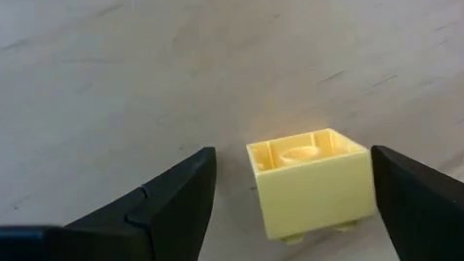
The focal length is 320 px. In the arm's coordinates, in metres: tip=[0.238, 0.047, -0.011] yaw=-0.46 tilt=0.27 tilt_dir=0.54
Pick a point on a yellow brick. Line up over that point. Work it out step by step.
Yellow brick: pixel (313, 181)
Where the gripper would land: (296, 158)
Error right in the picture ≈ -0.002 m
Error up in the picture ≈ 0.001 m
Picture right, in the arm's axes = (cos(yaw), sin(yaw)) = (cos(-0.46), sin(-0.46)) = (0.896, -0.444)
Picture up, in the arm's axes = (-sin(yaw), cos(yaw)) = (0.444, 0.896)
Move = error right × picture right + error up × picture up = -0.002 × (0.896, -0.444) + 0.001 × (0.444, 0.896) = (-0.001, 0.002) m
Goal = tip + move = (0.238, 0.047) + (-0.001, 0.002) = (0.237, 0.049) m
Length of the move = √((-0.001)² + 0.002²) = 0.002 m
Lined up already (within 0.02 m)? 0.002 < 0.02, so yes
